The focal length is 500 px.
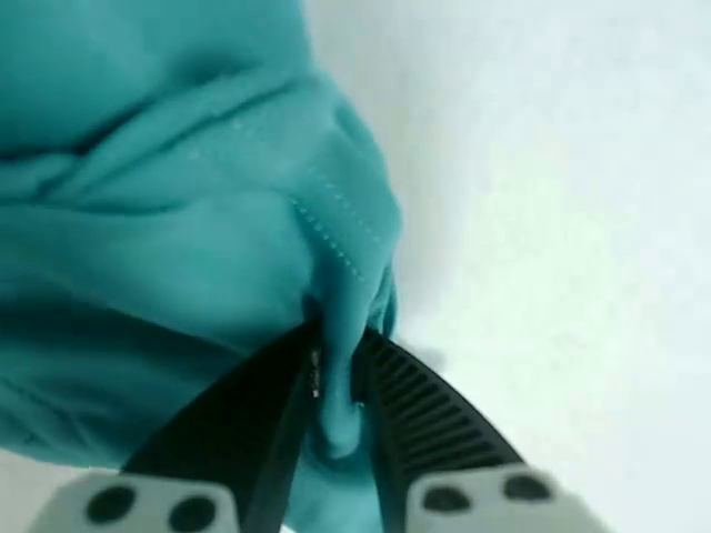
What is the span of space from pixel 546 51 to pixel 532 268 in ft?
0.167

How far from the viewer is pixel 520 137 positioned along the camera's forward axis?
0.119 m

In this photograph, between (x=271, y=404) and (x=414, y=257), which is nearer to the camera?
(x=271, y=404)

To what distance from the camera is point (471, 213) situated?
4.85 inches

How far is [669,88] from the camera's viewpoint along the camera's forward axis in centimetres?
11.7

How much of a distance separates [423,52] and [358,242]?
45mm

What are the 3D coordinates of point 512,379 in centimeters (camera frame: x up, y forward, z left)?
(-3.0, 13.6, -4.0)

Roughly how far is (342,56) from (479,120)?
34 mm

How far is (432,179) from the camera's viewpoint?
0.120 m

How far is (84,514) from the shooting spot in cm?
6.9

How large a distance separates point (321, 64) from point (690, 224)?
0.099m

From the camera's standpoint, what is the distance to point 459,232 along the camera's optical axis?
0.124 meters

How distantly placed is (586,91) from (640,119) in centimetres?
1.5

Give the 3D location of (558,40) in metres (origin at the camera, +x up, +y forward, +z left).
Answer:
(0.051, 0.113, -0.043)

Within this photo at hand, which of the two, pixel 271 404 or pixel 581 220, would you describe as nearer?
pixel 271 404

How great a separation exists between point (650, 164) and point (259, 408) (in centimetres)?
10.7

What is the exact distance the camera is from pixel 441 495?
0.077 meters

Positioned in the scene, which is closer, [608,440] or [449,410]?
[449,410]

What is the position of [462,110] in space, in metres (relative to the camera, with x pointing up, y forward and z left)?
(0.036, 0.116, -0.022)

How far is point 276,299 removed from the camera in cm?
12.8

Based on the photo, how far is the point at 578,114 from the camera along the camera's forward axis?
11.8 cm
